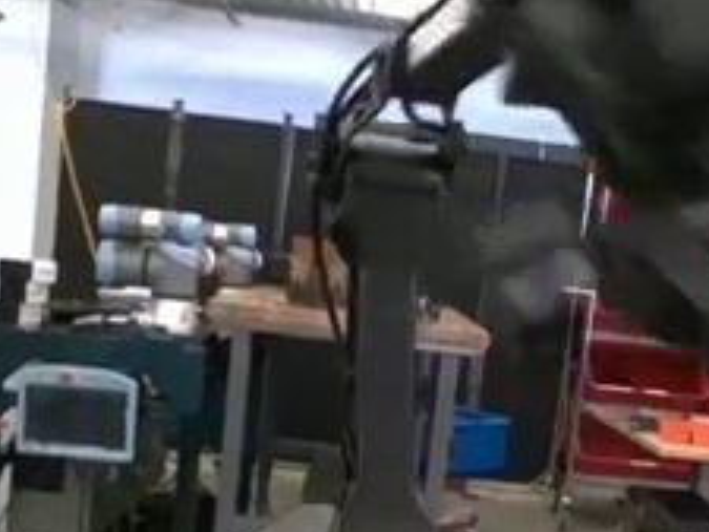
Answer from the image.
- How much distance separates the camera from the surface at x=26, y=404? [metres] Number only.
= 2.52
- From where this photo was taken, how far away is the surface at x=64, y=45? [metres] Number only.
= 4.95
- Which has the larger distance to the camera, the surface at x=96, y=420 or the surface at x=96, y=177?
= surface at x=96, y=177
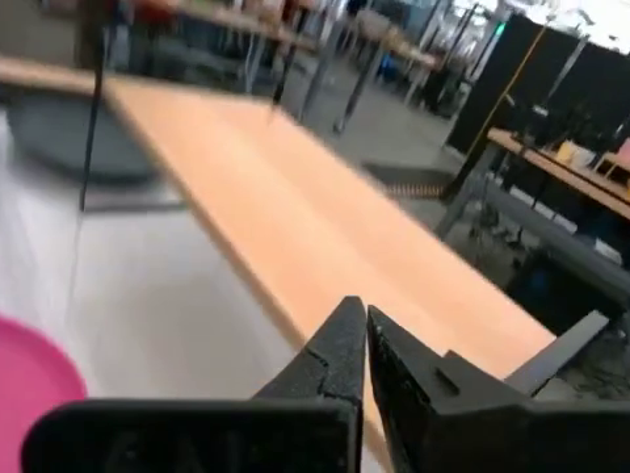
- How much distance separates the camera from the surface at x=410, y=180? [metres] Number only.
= 3.67
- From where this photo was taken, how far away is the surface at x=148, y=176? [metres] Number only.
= 0.53
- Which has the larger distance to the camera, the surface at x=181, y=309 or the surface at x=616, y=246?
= surface at x=616, y=246
